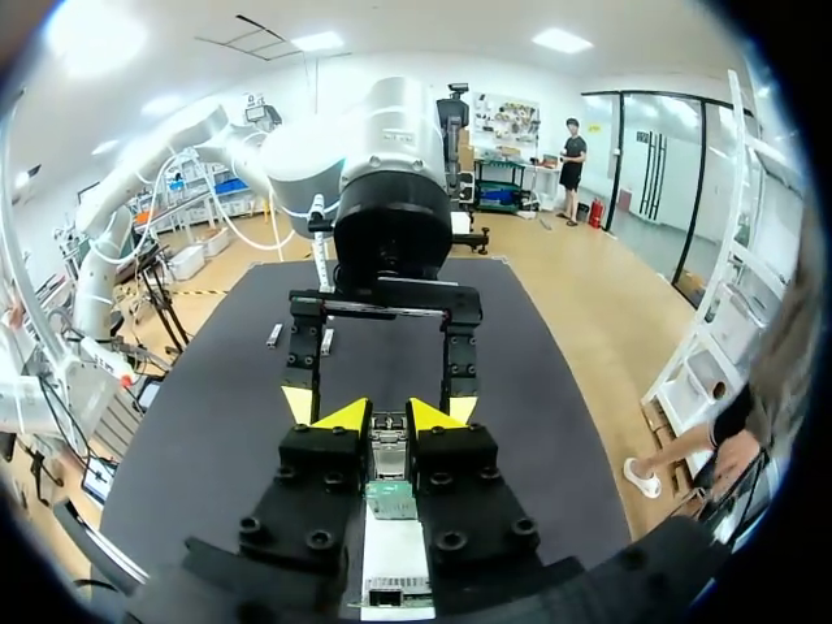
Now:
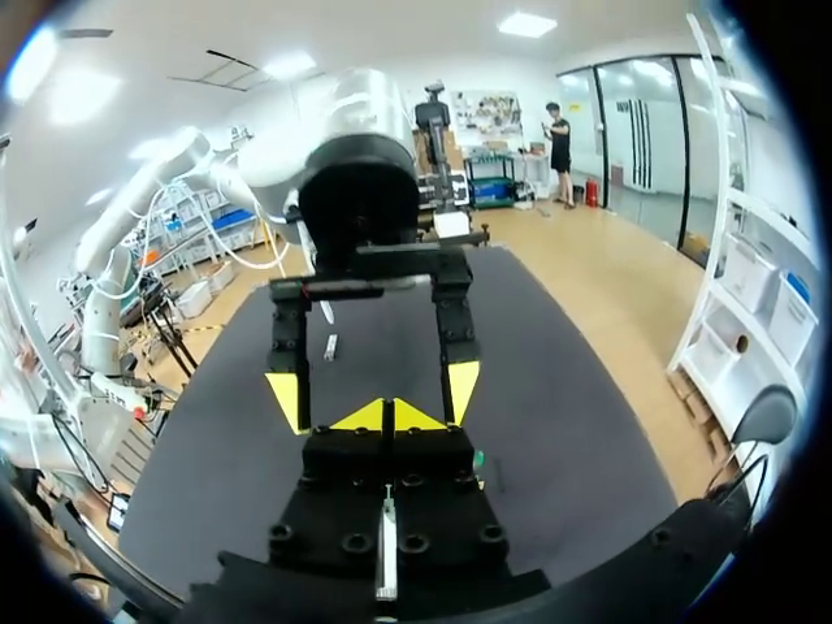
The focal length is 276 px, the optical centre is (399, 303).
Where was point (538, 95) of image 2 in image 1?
[560, 109]
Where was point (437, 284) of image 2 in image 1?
[450, 319]
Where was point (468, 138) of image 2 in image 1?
[483, 140]
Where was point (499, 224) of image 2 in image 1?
[500, 229]
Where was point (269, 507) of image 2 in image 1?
[257, 491]
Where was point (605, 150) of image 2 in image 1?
[617, 174]
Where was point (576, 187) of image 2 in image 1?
[581, 206]
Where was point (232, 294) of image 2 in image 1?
[226, 263]
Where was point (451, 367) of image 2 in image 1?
[453, 399]
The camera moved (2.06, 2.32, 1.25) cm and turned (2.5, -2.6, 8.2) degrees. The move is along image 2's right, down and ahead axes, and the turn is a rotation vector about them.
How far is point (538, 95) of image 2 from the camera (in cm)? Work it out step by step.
Match in image 1: (560, 109)
Lens distortion: too large to triangulate
Depth ≈ 286.2 cm
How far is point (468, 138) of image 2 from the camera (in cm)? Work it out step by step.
Match in image 1: (483, 140)
Lens distortion: too large to triangulate
Depth ≈ 328.0 cm
